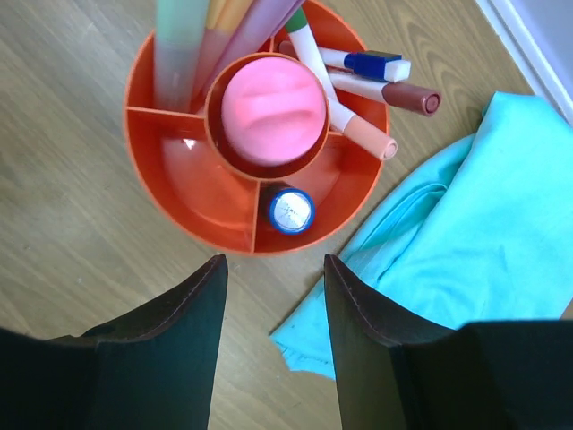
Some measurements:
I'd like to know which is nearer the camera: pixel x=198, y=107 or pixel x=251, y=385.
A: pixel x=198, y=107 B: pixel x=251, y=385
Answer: A
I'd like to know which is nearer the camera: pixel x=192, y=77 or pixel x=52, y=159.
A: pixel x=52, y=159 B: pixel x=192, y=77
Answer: B
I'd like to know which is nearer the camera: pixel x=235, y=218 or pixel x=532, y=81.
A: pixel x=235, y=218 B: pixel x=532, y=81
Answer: A
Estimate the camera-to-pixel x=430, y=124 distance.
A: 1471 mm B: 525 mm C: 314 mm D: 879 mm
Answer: C
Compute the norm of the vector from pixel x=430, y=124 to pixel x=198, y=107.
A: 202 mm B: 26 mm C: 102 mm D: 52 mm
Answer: A
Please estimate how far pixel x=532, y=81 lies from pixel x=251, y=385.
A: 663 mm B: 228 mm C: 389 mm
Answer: C
